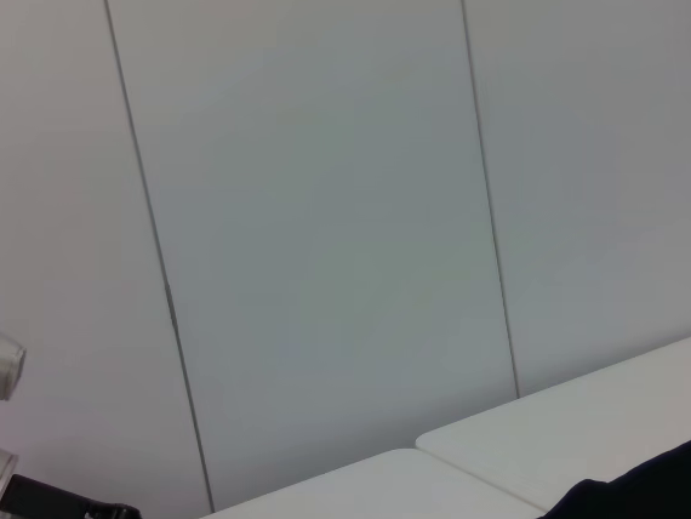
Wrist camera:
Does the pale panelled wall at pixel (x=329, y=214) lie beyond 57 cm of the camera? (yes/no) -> yes
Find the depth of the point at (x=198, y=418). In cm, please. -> 77.7 cm, roughly.
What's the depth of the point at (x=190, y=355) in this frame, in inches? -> Roughly 30.2 in from the viewpoint.
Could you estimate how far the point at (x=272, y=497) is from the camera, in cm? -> Around 73.0 cm.
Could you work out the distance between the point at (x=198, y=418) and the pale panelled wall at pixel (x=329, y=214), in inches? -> About 10.2 in, straight-line.
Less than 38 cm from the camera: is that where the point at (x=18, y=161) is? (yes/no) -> no
